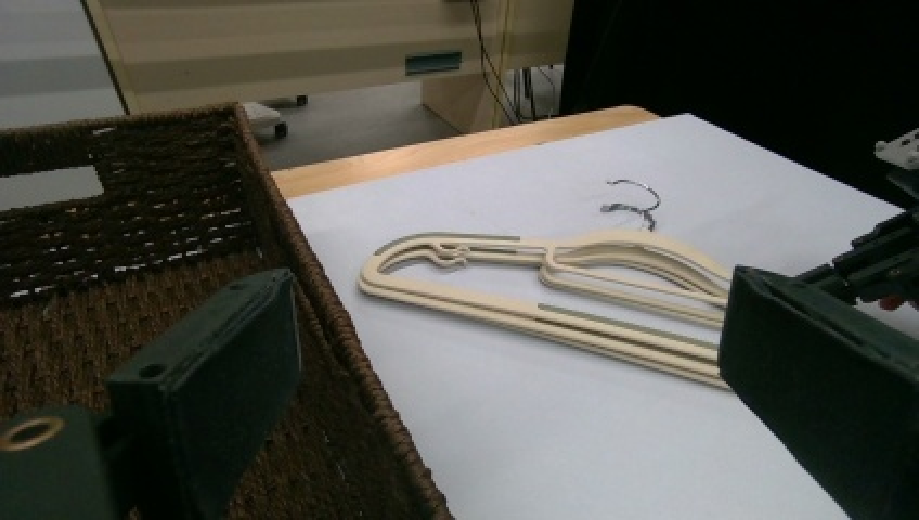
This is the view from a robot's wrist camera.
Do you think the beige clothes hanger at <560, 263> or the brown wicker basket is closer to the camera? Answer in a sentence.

Between the beige clothes hanger at <560, 263> and the brown wicker basket, the one more in the foreground is the brown wicker basket.

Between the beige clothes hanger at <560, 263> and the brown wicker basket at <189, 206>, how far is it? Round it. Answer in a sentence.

Going straight from the brown wicker basket at <189, 206> to the beige clothes hanger at <560, 263> covers 29 cm.

